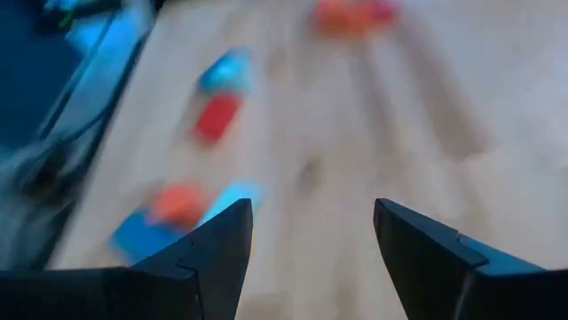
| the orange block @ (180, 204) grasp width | 47 millimeters |
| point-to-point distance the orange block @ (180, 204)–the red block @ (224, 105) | 130 millimeters |
